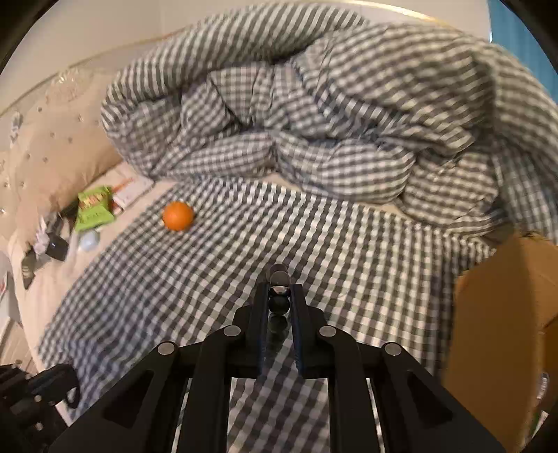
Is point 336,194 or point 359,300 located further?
point 336,194

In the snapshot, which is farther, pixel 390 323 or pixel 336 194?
pixel 336 194

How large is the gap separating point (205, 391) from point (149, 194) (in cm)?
51.1

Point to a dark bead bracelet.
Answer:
(279, 303)

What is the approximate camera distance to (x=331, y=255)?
0.963ft

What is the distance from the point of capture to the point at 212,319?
231mm

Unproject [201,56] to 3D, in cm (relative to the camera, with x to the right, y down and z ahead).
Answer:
(-13.5, -31.0, 26.3)

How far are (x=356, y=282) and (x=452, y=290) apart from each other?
152 millimetres

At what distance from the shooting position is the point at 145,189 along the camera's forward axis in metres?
0.45

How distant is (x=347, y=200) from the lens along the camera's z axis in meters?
0.35

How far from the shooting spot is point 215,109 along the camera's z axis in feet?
1.23

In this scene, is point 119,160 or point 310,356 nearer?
point 310,356

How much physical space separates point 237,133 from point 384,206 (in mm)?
343

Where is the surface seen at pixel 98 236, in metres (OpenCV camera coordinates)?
(-0.395, 0.005, 0.348)

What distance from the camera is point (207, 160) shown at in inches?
16.04

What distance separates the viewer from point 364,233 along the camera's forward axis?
31.3cm

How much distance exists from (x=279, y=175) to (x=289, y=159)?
0.273 ft

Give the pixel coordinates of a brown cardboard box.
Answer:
[505,330]

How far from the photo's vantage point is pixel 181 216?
1.116ft

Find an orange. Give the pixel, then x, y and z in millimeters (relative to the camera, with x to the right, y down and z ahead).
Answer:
[178, 216], at (-171, -30, 338)
